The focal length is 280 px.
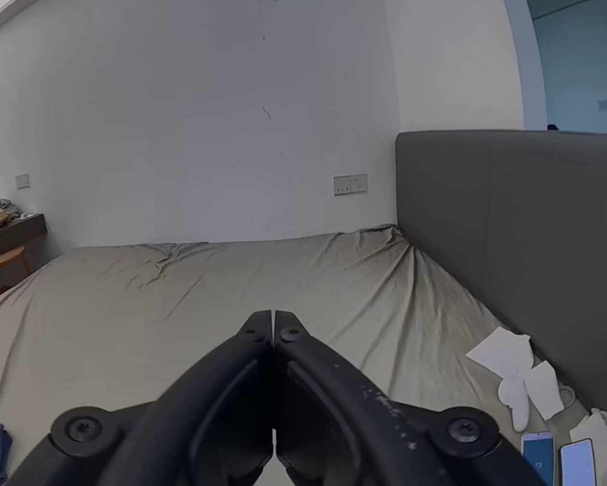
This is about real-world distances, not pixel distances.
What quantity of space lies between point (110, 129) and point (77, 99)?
0.34 m

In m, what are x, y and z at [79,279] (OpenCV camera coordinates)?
(-1.028, 0.222, 1.002)

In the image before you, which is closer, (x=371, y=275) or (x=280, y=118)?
(x=371, y=275)

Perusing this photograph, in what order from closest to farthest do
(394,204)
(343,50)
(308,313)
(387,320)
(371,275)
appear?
(387,320) < (308,313) < (371,275) < (343,50) < (394,204)

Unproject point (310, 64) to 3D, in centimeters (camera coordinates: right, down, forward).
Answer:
(4.8, -85.4, 114.2)

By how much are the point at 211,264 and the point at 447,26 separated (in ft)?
4.42

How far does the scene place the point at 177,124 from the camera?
120.2 centimetres

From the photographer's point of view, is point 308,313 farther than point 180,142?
No

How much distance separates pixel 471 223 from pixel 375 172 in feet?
2.28

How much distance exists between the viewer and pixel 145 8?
93.9cm

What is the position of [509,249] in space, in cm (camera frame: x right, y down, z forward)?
(52.2, 4.0, 58.3)

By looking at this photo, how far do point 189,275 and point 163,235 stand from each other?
1.541ft

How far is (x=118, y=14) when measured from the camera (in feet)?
3.03

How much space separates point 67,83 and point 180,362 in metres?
1.70

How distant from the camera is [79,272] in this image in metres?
1.08

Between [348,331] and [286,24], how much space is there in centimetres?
135.9

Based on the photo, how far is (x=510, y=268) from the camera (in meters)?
0.59

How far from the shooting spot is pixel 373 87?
1.20m

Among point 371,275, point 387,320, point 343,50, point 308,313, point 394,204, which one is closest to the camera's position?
point 387,320

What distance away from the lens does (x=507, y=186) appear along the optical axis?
1.833 feet

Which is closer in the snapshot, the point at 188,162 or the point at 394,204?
the point at 188,162

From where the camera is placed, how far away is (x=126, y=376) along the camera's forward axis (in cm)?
55.3

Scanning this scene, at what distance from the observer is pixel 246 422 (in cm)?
7.5
